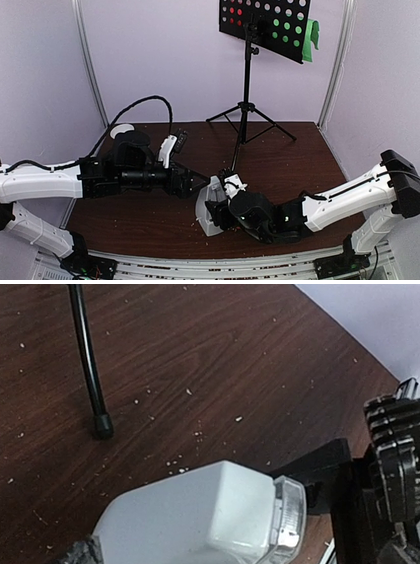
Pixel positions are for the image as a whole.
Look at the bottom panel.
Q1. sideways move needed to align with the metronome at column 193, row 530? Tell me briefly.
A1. 0.021 m to the left, more or less.

